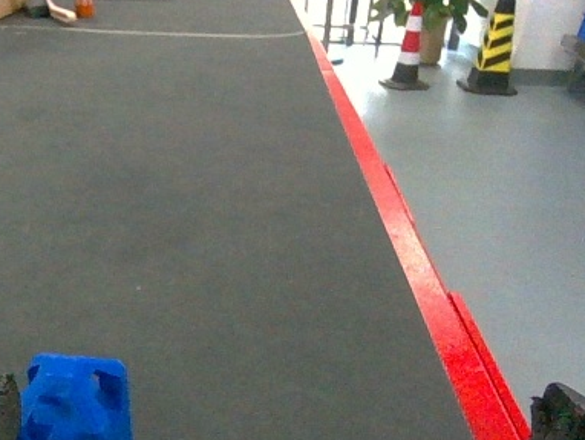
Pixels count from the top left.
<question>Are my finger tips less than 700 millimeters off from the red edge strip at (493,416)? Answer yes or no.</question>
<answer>yes</answer>
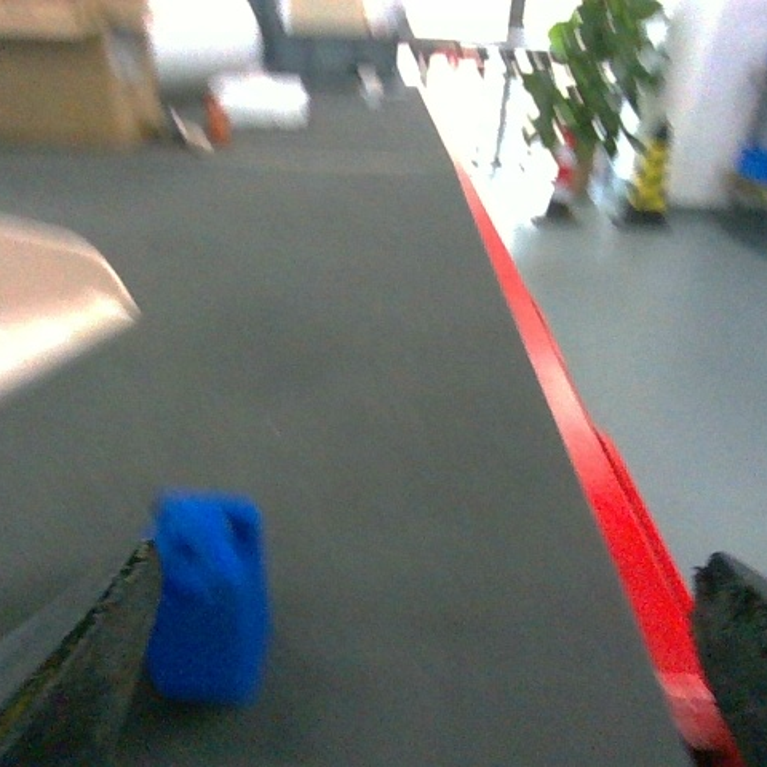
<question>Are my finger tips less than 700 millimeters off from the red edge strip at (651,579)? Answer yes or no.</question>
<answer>yes</answer>
